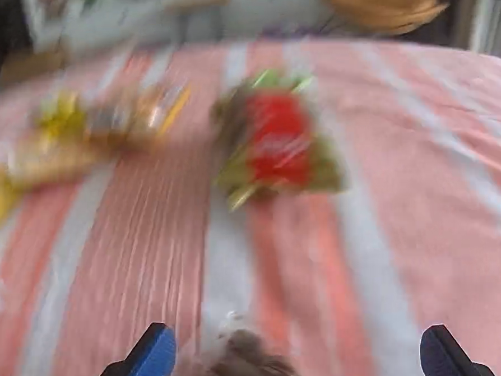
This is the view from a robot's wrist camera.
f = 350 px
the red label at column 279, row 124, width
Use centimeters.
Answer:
3.4 centimeters
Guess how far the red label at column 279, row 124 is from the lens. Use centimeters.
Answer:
19.0 centimeters
